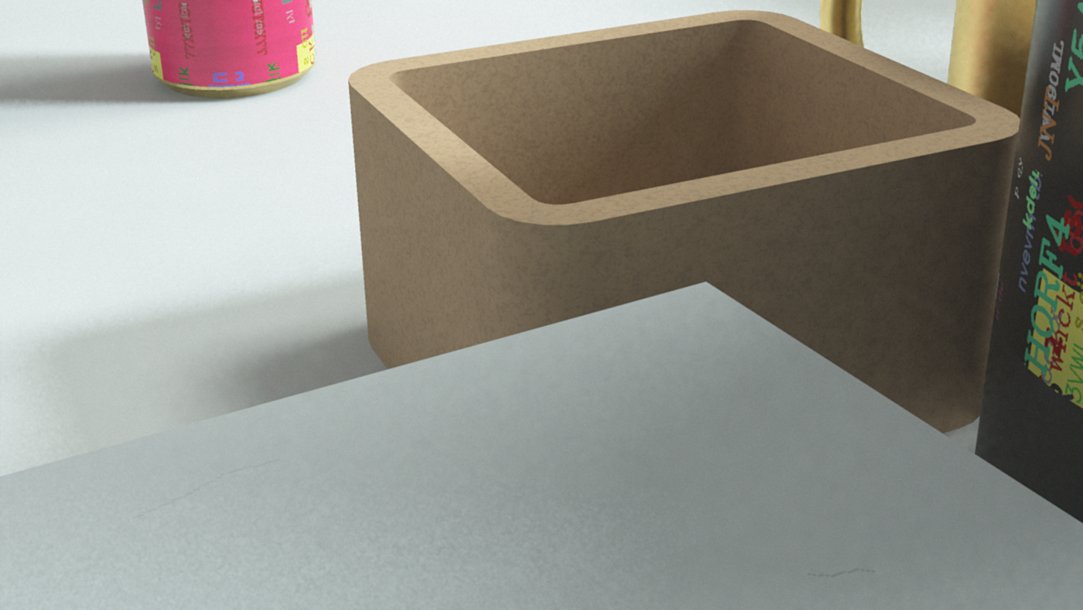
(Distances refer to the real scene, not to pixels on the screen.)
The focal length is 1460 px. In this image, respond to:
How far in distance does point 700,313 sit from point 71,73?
342 mm

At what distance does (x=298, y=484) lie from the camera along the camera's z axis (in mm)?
169

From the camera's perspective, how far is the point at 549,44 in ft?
1.005

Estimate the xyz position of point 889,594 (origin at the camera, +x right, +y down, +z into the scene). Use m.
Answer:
(0.036, 0.030, 0.149)

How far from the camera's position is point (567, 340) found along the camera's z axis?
0.653ft

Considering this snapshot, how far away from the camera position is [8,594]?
15.1 centimetres

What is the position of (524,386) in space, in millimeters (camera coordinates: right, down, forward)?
(-2, 11, 188)

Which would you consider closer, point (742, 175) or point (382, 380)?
point (382, 380)

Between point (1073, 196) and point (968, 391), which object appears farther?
point (968, 391)

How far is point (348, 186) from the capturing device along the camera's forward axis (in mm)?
392

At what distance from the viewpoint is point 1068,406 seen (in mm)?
209

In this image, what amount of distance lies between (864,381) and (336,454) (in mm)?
120

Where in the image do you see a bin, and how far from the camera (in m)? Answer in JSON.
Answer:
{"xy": [671, 113], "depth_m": 0.323}

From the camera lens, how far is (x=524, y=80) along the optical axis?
0.304 m

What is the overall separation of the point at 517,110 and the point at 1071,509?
0.144 meters

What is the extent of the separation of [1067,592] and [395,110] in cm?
16.0

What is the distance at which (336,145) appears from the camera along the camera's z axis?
0.420m

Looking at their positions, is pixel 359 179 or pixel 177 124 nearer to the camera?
pixel 359 179
